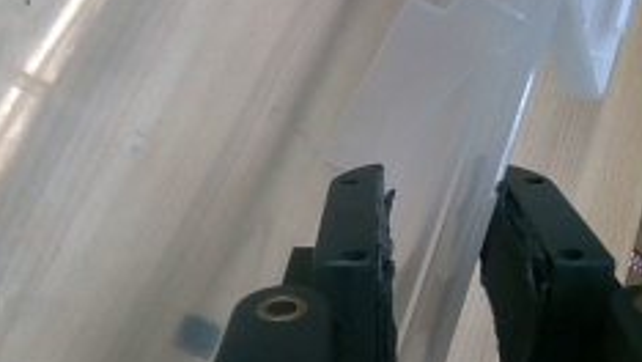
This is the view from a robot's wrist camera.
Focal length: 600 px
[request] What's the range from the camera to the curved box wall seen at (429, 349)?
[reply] approx. 8.3 cm
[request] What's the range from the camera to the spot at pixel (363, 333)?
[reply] approx. 7.1 cm
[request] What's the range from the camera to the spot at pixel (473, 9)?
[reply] approx. 9.3 cm
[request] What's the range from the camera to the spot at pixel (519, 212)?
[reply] approx. 8.4 cm
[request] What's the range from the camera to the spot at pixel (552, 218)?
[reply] approx. 8.0 cm
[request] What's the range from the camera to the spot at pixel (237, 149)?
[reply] approx. 19.1 cm
